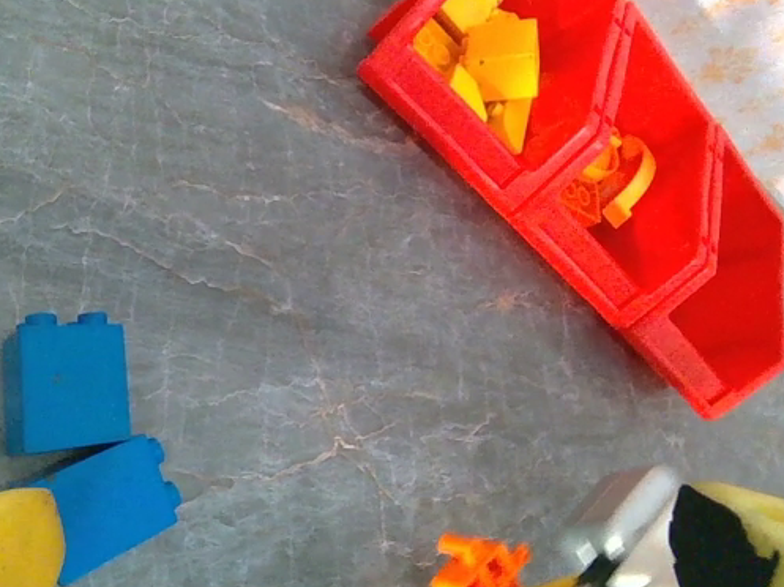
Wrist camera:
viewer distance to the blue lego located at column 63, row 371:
19 centimeters
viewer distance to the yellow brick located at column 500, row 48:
36 centimeters
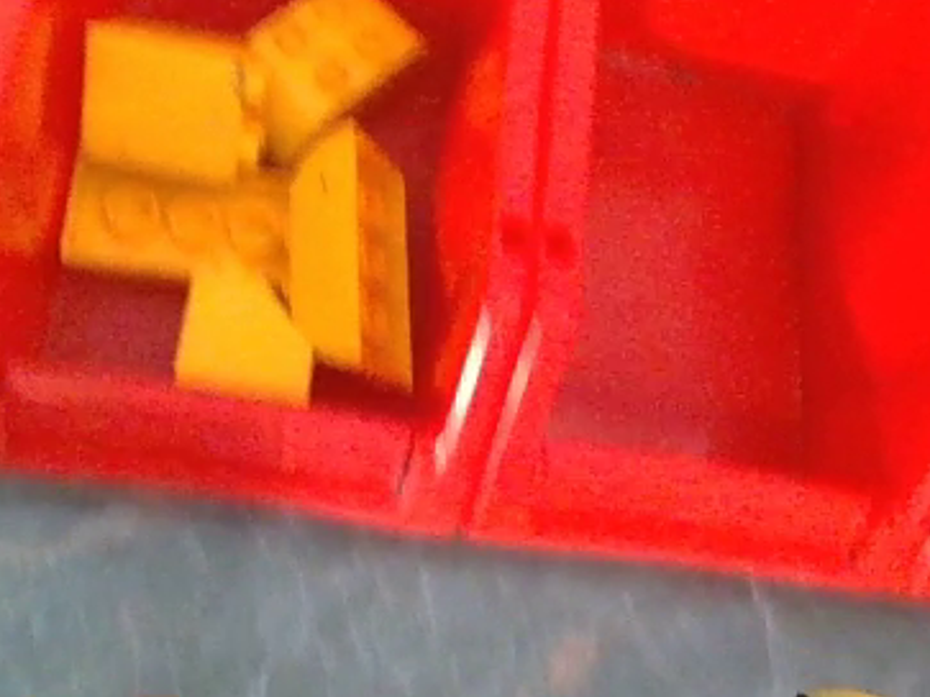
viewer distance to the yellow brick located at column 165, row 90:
25 centimeters
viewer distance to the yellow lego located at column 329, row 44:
28 centimeters
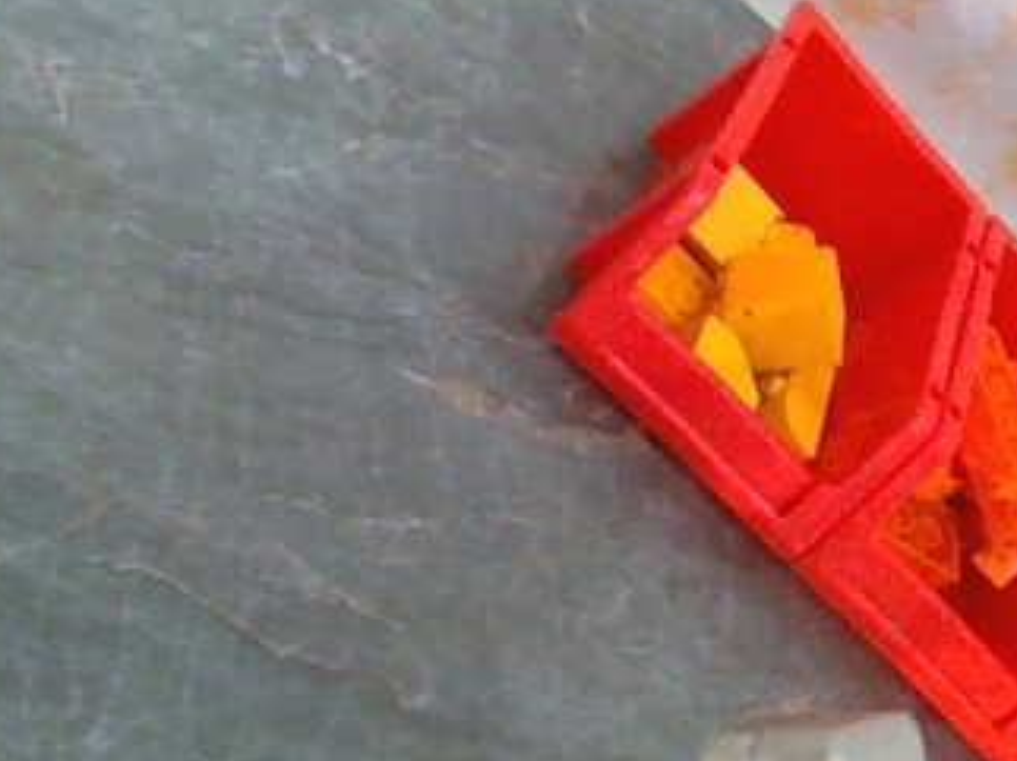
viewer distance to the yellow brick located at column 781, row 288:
45 centimeters
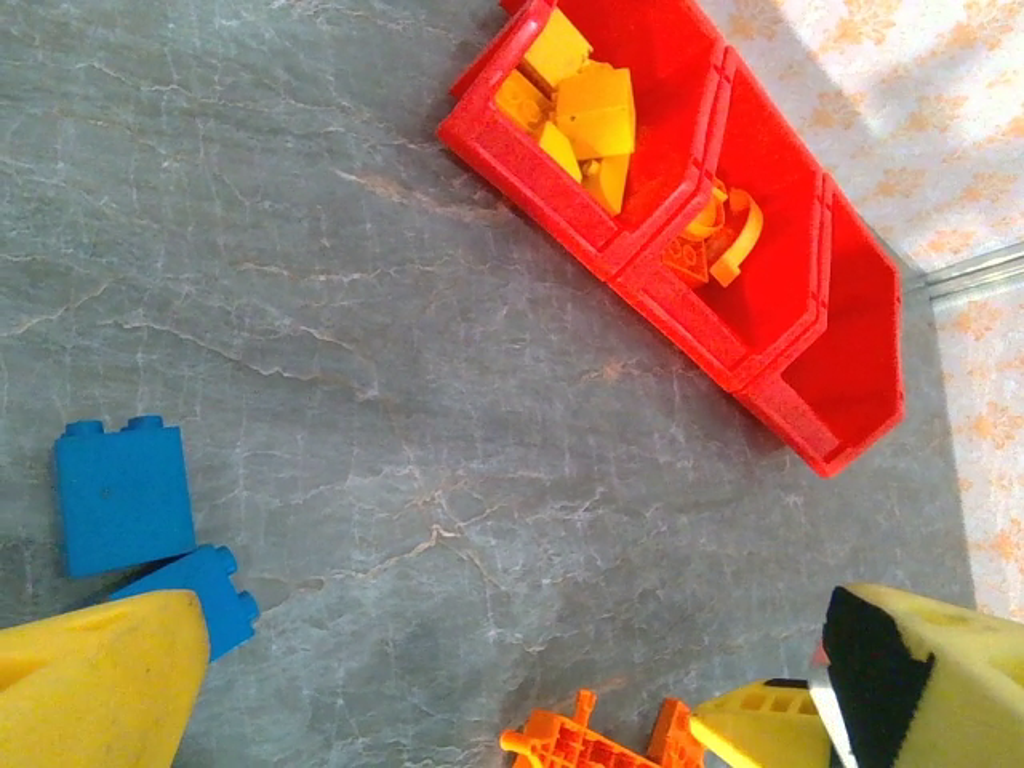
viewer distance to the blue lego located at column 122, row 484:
18 centimeters
